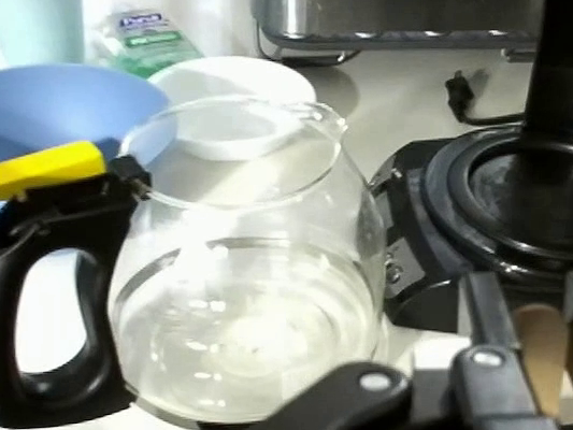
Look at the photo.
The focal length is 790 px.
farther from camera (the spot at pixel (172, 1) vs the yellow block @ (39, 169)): The spot at pixel (172, 1).
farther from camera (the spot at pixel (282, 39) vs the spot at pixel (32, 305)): The spot at pixel (282, 39).
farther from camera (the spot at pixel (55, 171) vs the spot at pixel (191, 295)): The spot at pixel (55, 171).
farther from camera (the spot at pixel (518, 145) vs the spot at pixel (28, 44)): The spot at pixel (28, 44).
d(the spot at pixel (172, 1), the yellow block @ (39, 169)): 0.345 m.
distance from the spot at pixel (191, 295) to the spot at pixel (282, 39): 0.351 m.
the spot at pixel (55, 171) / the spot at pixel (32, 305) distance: 0.105 m.
